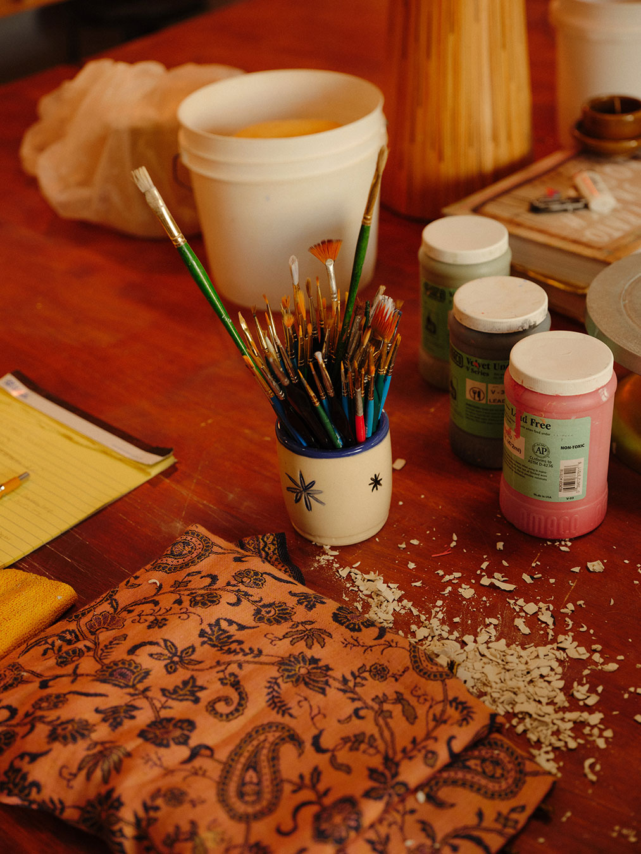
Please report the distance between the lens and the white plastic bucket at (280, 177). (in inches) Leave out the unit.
44.9
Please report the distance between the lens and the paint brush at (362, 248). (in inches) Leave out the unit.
38.9
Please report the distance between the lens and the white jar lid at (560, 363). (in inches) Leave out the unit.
35.3
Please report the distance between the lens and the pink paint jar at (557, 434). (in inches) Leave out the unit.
35.2
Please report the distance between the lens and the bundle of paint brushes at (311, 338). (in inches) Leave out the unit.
36.8
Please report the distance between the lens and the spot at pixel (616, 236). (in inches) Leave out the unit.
45.0
